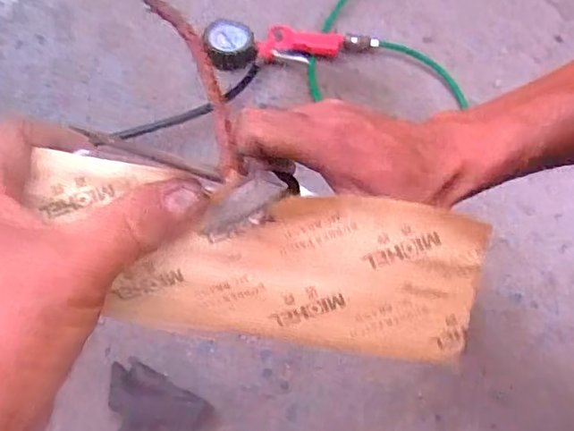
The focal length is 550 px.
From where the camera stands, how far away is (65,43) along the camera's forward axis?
77.4 cm

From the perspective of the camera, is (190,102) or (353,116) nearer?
(353,116)

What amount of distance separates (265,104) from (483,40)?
0.350 m

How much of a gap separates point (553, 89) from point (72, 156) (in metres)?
0.264

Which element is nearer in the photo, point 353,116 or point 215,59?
point 353,116

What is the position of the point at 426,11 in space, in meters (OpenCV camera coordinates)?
(0.216, -0.317, 0.848)

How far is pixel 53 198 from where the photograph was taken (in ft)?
0.757

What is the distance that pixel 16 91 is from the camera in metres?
0.731

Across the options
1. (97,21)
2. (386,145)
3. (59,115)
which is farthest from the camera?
(97,21)

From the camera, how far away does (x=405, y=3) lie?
0.851 meters

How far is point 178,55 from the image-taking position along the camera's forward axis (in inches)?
31.02

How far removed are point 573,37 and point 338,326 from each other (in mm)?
807

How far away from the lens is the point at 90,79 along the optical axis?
2.437ft

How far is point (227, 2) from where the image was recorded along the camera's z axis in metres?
0.844

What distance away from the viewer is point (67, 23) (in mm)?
790

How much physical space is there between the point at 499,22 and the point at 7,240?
2.710 ft

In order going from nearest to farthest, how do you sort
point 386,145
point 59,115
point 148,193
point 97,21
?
point 148,193
point 386,145
point 59,115
point 97,21

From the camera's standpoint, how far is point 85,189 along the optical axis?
0.230 m

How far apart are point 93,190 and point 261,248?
0.075 metres

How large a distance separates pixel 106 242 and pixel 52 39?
2.246ft

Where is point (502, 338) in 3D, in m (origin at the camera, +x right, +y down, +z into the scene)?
(0.252, 0.143, 0.637)

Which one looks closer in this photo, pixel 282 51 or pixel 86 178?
pixel 86 178

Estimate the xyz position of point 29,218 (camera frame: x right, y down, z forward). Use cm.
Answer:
(-9.8, 0.1, 20.7)
